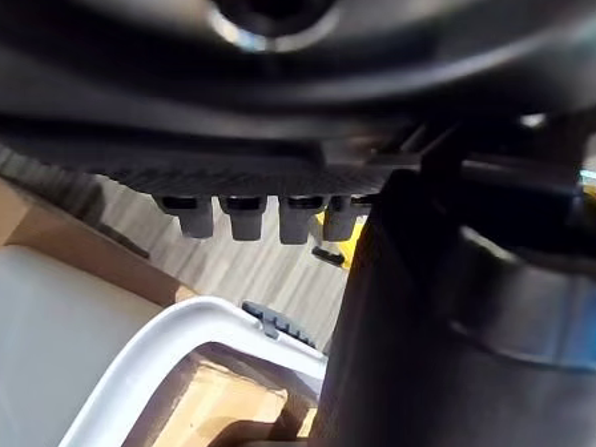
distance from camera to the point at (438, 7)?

Roughly 4.3 cm

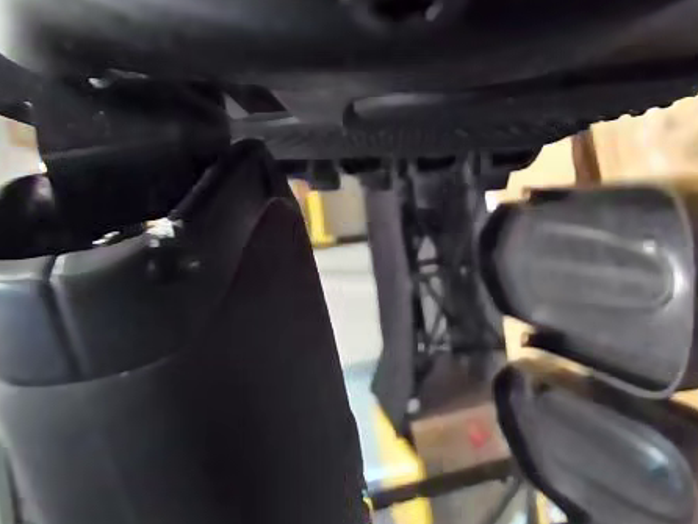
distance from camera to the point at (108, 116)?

Roughly 6.2 cm

